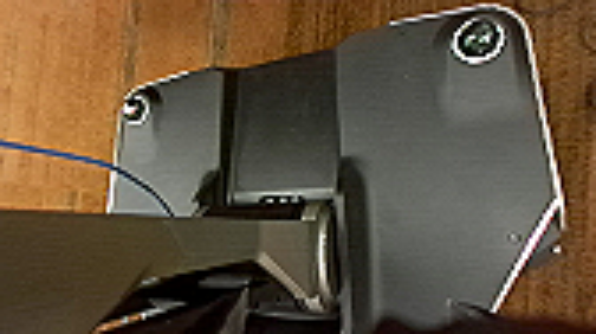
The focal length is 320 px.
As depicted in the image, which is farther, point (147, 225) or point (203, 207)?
point (203, 207)

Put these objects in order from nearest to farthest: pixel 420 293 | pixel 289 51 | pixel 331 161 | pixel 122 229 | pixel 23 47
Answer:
1. pixel 122 229
2. pixel 420 293
3. pixel 331 161
4. pixel 289 51
5. pixel 23 47

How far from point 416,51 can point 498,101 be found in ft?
0.367

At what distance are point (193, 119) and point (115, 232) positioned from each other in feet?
1.301

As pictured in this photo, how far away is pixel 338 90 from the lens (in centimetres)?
42.7

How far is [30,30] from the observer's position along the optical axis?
114.3cm

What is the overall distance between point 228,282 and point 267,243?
0.169 ft

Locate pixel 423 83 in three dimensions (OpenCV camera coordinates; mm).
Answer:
(155, -103, 394)

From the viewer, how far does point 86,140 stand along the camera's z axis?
3.286 feet

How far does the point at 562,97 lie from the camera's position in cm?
55.2

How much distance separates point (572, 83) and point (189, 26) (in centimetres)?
87.3

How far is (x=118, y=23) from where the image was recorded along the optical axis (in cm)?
98.4

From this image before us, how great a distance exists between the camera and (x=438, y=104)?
38.5 cm

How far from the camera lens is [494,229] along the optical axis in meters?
0.347

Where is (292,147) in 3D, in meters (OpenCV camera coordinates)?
(-0.007, -0.029, 0.482)

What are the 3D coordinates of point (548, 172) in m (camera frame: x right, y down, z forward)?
(0.265, 0.006, 0.339)

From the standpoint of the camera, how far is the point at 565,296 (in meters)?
0.531

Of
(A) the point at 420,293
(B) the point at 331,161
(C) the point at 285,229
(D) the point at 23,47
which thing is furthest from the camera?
(D) the point at 23,47

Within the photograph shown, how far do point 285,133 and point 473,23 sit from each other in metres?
0.279

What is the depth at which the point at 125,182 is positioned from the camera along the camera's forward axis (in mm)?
562

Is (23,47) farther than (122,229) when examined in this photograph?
Yes

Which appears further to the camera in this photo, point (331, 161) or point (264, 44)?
point (264, 44)

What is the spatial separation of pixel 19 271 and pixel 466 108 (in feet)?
1.342
